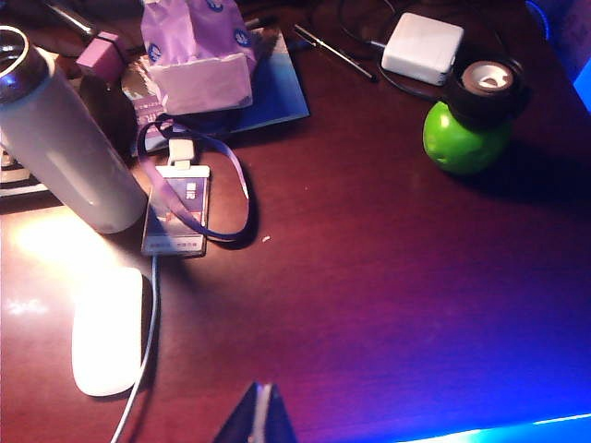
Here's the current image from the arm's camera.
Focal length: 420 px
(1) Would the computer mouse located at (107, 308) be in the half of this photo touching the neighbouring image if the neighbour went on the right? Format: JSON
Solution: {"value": "no"}
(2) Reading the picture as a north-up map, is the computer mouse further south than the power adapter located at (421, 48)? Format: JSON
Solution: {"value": "yes"}
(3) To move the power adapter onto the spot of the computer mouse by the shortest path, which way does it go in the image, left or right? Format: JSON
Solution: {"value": "left"}
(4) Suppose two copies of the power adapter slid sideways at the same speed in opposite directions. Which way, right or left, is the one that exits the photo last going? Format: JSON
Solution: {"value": "left"}
